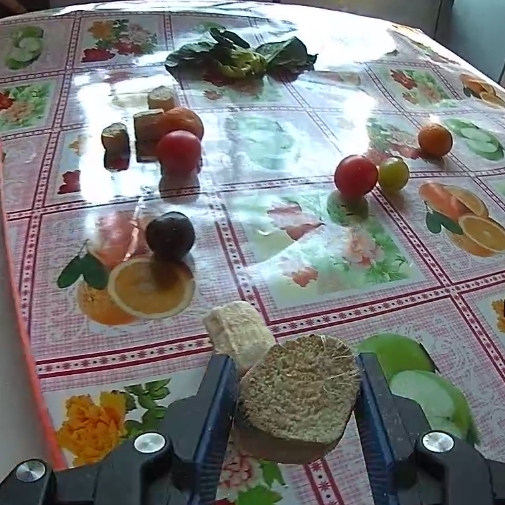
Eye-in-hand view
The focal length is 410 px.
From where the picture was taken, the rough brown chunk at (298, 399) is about 9.8 cm away.
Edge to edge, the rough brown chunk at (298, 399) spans 2.9 cm.
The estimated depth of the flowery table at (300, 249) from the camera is 24.9 cm.
